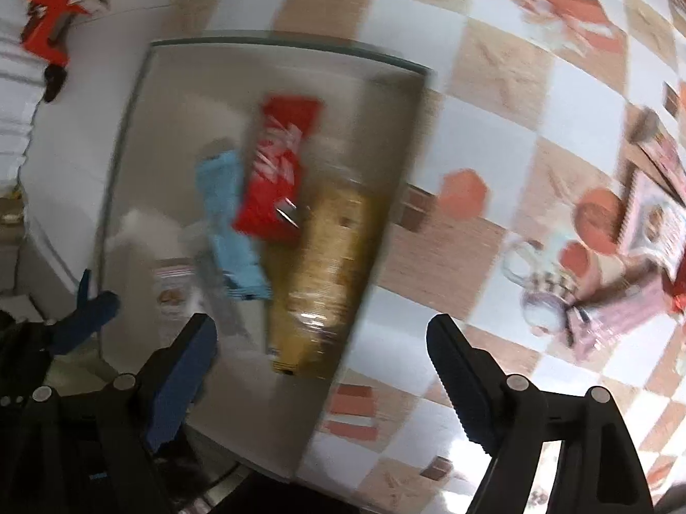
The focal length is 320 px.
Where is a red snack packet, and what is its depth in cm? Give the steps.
Position in the image: (290, 116)
Edge pixels: (263, 238), (290, 95)
Span in the image = √((290 − 263)² + (238 − 95)²) = 146 px
Real span ≈ 8.9 cm
Distance = focal length × real span / span in the image = 320 × 8.9 / 146 = 19.5 cm
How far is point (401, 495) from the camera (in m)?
0.20
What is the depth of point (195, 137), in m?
0.22
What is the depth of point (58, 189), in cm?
114.7
